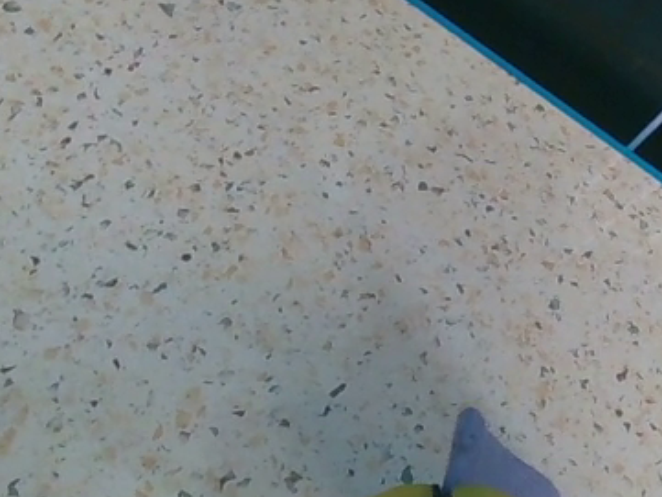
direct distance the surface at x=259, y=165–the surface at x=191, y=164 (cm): 1.8
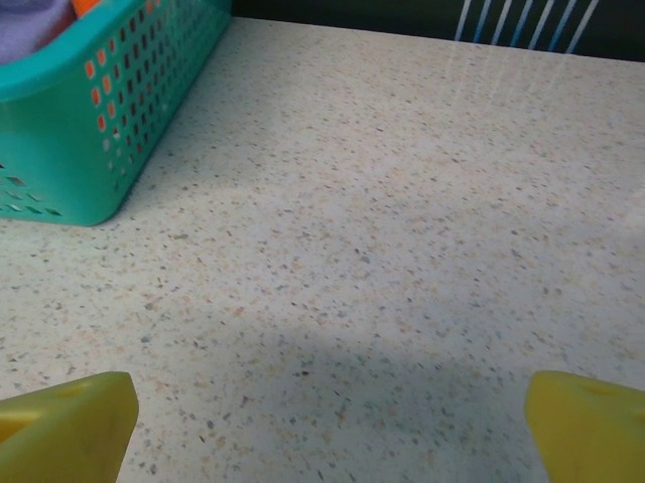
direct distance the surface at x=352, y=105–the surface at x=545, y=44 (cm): 23.4
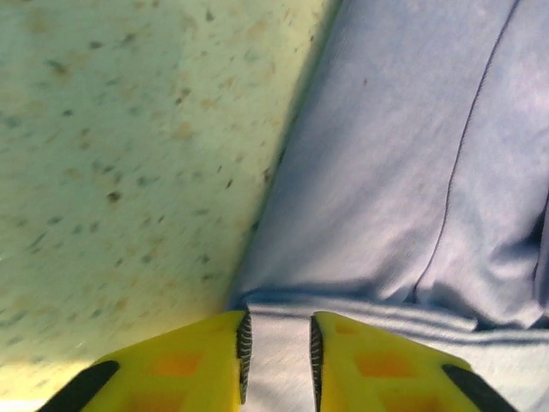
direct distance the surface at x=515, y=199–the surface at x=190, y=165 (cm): 13.1
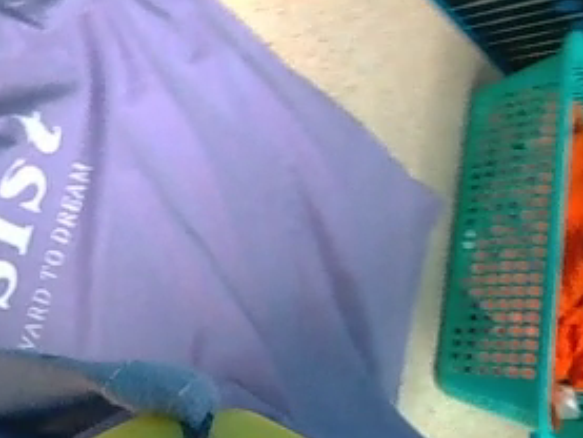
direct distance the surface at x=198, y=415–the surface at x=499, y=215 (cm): 65.4
